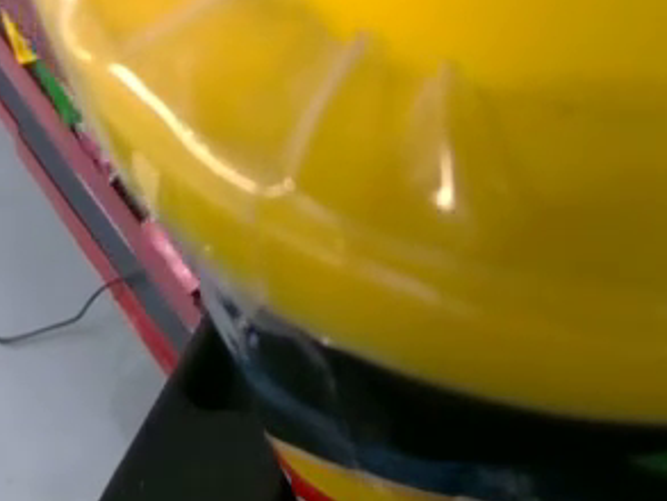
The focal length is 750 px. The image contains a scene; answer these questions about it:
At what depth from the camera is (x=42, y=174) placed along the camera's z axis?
1.412m

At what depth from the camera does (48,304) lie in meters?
1.350

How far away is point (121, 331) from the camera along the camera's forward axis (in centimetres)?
130.5

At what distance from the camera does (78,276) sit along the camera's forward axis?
136.2 cm

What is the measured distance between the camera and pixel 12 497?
47.98 inches

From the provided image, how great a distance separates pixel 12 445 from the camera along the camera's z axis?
125.5 cm

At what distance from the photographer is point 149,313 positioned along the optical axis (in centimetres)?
123.5

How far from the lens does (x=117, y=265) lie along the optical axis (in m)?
1.282

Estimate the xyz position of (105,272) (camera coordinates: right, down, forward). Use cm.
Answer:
(-38.3, 3.6, 131.4)

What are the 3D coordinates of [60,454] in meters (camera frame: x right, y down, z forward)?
(-0.425, 0.318, 1.233)

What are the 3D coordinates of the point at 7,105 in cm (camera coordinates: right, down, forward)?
(-62.1, -27.8, 148.7)

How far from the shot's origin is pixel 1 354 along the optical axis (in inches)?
52.23
